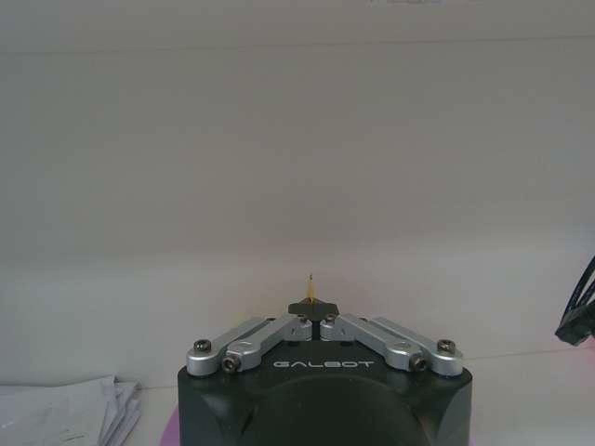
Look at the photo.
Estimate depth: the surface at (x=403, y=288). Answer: 39.9 cm
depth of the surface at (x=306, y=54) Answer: 33.5 cm
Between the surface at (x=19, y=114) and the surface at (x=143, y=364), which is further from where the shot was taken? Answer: the surface at (x=143, y=364)
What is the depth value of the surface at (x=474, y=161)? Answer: 37.0 cm
